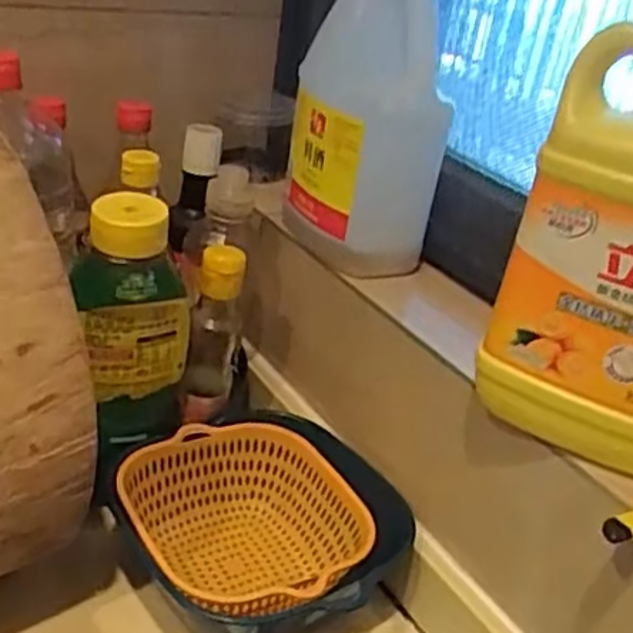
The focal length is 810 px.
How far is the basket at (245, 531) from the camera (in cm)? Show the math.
Endpoints: (127, 519), (373, 519)
True size ≈ 18.7 cm
Size in pixels = 373 - 127 = 246 px
Depth = focal length × true size / size in pixels = 810 × 18.7 / 246 = 61.6 cm
